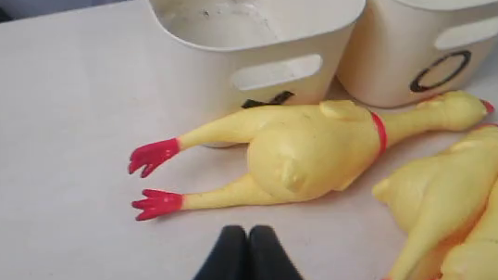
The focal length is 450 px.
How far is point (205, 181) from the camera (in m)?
0.431
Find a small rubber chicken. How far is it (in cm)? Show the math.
Position in the image: (435, 196)
Edge pixels: (373, 190), (453, 246)
Size in pixels = sqrt((453 - 373)^2 + (246 - 190)^2) = 98 px
True size ≈ 7.9 cm
Distance = focal length * true size / size in pixels = 450 * 7.9 / 98 = 36.3 cm
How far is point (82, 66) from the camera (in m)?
0.514
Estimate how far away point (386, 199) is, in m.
0.399
